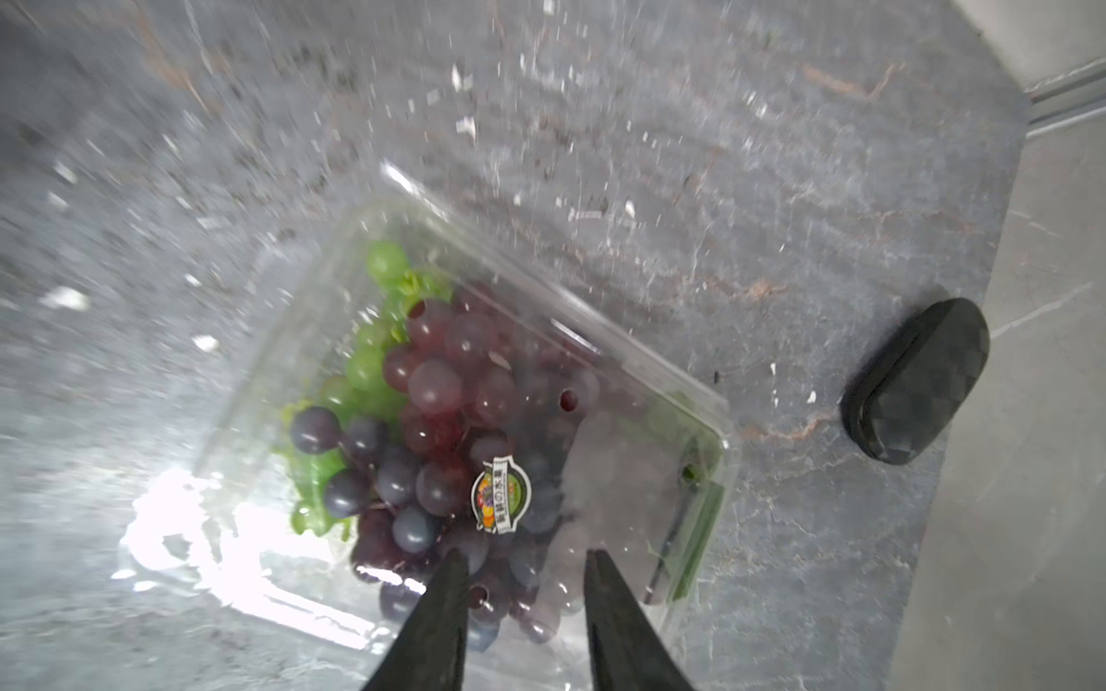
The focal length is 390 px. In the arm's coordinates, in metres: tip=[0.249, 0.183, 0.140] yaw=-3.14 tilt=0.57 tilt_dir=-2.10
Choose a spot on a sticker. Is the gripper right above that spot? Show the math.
Sticker: pixel (501, 488)
Going straight down, the gripper lands at: (494, 499)
Gap right in the image ≈ 0.003 m
Gap up in the image ≈ 0.004 m
Image right, in the arm's axes = (cos(yaw), sin(yaw)) = (cos(-3.14), sin(-3.14)) = (-1.000, -0.002)
Image up, in the arm's axes = (-sin(yaw), cos(yaw)) = (0.002, -1.000)
Move = gap right × image right + gap up × image up = 0.003 × (-1.000, -0.002) + 0.004 × (0.002, -1.000) = (-0.003, -0.004) m
Target = tip + move = (0.249, 0.183) + (-0.003, -0.004) = (0.246, 0.179) m
Distance to move = √((-0.003)² + (-0.004)²) = 0.005 m
Lined up (within 0.02 m)? 0.005 < 0.02, so yes
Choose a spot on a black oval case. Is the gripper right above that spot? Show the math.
Black oval case: pixel (904, 399)
Going straight down, the gripper lands at: (494, 499)
Gap right in the image ≈ 0.336 m
Gap up in the image ≈ 0.020 m
Image right, in the arm's axes = (cos(yaw), sin(yaw)) = (cos(-3.14), sin(-3.14)) = (-1.000, -0.002)
Image up, in the arm's axes = (-sin(yaw), cos(yaw)) = (0.002, -1.000)
Move = gap right × image right + gap up × image up = 0.336 × (-1.000, -0.002) + 0.020 × (0.002, -1.000) = (-0.336, -0.021) m
Target = tip + move = (0.249, 0.183) + (-0.336, -0.021) = (-0.087, 0.162) m
Distance to move = √((-0.336)² + (-0.021)²) = 0.337 m
Lined up (within 0.02 m)? 0.337 ≥ 0.02, so no
